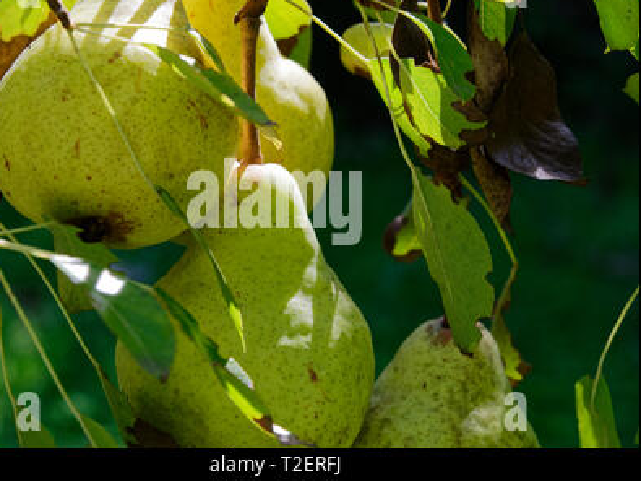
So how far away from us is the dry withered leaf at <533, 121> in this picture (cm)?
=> 47.1 centimetres
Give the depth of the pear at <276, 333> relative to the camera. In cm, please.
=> 43.1 centimetres
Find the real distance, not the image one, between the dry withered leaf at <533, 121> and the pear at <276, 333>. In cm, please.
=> 11.4 centimetres
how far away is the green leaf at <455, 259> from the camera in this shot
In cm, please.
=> 43.9 centimetres
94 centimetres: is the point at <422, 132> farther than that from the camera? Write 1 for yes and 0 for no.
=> 0
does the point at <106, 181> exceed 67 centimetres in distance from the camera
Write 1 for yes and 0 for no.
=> 0
